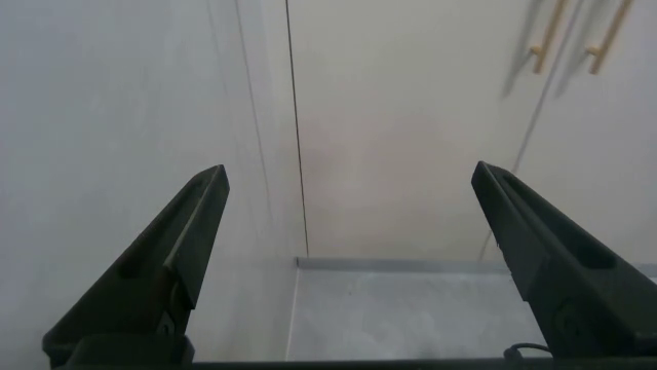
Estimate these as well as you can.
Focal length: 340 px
[INFO] distant one of the spot at [387, 139], the spot at [493, 17]: The spot at [387, 139].
[INFO] the spot at [429, 133] ↔ the spot at [23, 318] distance: 543 mm.
[INFO] depth reading for the spot at [23, 318]: 121 mm.
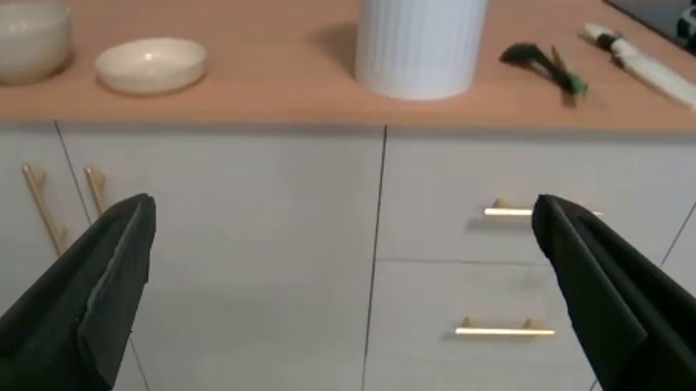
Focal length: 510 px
[INFO] distant one of the spot at [518, 278], the spot at [503, 133]: The spot at [518, 278].
[INFO] the spot at [518, 278] ↔ the spot at [282, 6] distance: 596 mm.
[INFO] depth reading for the spot at [191, 59]: 631 mm.
